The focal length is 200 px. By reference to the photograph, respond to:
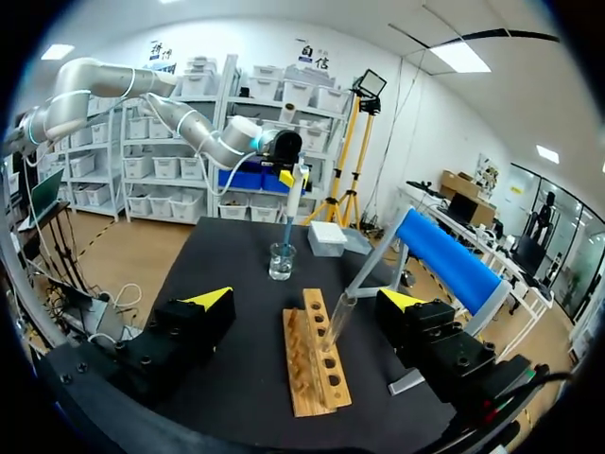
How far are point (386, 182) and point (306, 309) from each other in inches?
105.27

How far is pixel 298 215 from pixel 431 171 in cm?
229.1

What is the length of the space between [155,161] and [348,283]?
207.2cm

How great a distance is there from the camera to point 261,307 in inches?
16.34

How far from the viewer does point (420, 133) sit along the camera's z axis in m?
2.40

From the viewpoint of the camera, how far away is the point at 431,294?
65.54 inches

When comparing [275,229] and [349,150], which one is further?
[349,150]

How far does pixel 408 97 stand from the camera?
2.14m

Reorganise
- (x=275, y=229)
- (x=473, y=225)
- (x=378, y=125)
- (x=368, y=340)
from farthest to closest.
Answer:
(x=378, y=125), (x=473, y=225), (x=275, y=229), (x=368, y=340)

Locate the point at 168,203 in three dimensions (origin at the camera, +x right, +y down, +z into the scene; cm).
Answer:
(-142.6, -18.5, 170.6)

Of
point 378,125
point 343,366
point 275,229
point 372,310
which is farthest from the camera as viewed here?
point 378,125

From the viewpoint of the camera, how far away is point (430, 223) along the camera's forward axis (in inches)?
13.06

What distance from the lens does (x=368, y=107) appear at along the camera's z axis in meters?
1.77

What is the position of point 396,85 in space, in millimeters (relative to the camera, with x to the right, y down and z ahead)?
(1217, -1837, 2030)

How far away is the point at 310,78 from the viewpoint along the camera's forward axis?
1.88 meters

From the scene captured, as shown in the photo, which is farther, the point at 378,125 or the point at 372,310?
the point at 378,125

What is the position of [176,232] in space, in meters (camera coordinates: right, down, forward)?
(-1.392, 0.113, 1.807)

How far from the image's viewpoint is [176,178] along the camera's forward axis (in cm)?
172.0

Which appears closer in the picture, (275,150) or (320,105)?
(275,150)

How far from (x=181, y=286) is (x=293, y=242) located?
404 millimetres

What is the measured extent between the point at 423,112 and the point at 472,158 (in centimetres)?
161.5

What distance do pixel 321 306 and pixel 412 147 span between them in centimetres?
290.5

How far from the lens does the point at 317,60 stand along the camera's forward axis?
1777 millimetres
